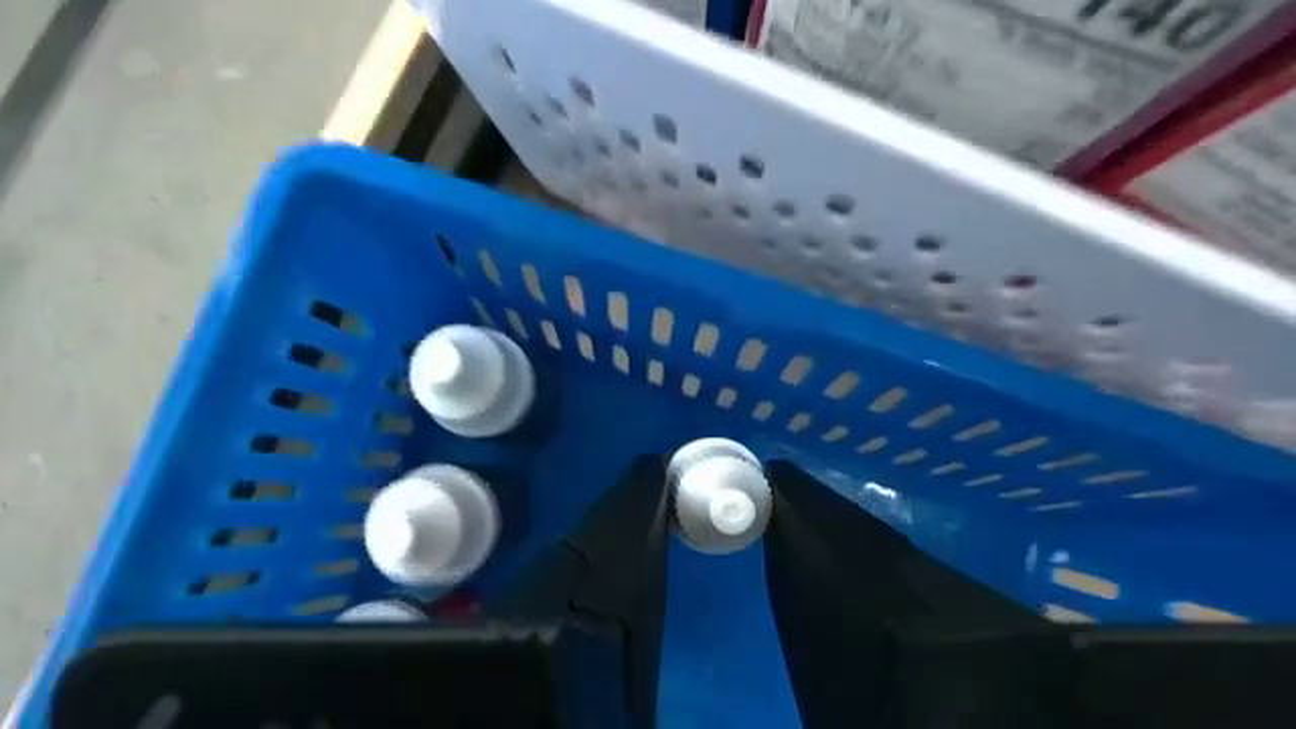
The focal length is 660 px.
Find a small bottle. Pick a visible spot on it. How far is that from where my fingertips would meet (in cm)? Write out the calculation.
Where the fingertips would meet: pixel (714, 485), depth ≈ 11.0 cm
Small bottle: pixel (717, 497), depth ≈ 9.0 cm
Forward = object depth - fingertip depth = 9.0 - 11.0 = -2.0 cm
Right of the fingertips ≈ -0.1 cm
Down from the fingertips ≈ -0.2 cm
Total distance = sqrt(forward^2 + right^2 + down^2) = sqrt((-2.0)^2 + (-0.1)^2 + (-0.2)^2) = 2.0 cm
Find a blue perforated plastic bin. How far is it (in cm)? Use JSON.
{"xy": [304, 264], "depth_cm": 8.7}
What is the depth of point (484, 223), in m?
0.082
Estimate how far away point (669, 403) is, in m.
0.131
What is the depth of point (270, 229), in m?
0.081
